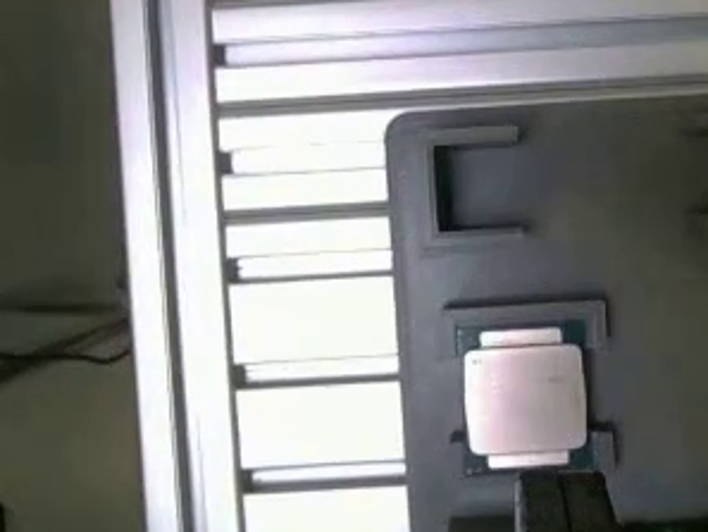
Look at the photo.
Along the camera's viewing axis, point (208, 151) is 353 millimeters out.
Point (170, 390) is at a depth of 362 millimeters.
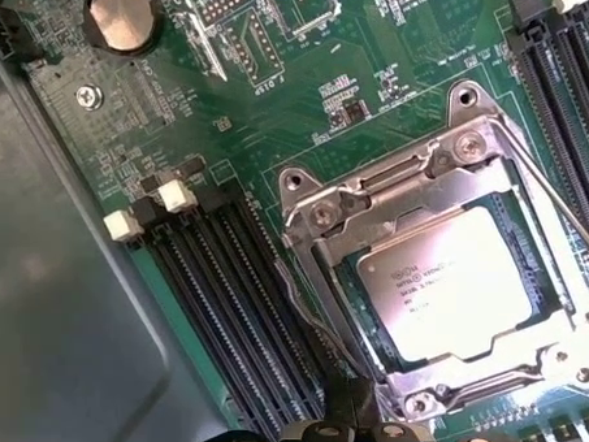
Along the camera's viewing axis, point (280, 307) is 167 millimeters out.
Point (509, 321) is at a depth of 150 millimeters.
